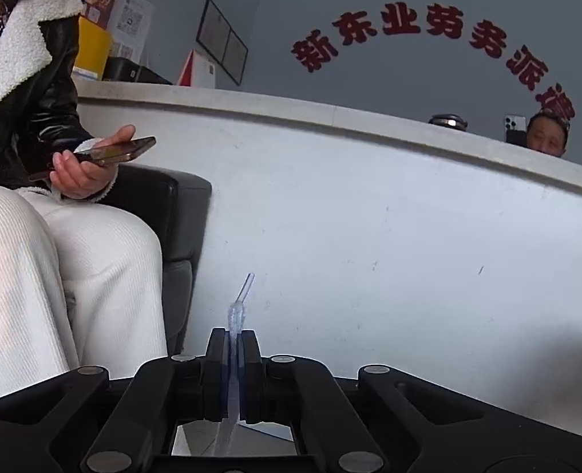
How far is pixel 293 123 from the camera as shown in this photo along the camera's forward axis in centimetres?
92.9

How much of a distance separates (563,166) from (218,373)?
927 millimetres

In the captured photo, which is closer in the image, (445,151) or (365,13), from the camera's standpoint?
(445,151)

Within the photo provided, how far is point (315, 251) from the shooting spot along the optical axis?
0.941 metres

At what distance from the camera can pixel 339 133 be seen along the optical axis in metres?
0.912

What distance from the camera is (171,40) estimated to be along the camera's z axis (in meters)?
2.184

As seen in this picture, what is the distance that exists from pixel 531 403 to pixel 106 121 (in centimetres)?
125.6

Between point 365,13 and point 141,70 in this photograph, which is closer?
point 141,70

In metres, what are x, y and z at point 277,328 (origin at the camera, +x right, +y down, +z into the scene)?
(-0.029, 0.207, 0.968)

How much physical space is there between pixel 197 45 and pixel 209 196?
188.6 centimetres

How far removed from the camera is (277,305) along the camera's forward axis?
96.5 centimetres

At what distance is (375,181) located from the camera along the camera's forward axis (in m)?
0.902

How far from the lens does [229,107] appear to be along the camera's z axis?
3.075ft

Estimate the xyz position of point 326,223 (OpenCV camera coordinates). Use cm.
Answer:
(7.6, -2.7, 93.2)

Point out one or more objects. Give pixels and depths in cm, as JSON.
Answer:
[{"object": "white counter", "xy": [377, 199], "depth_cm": 90.3}]

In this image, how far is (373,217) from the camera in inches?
35.77

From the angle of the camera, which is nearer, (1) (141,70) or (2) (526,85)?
(1) (141,70)

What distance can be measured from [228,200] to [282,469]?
93.3 cm
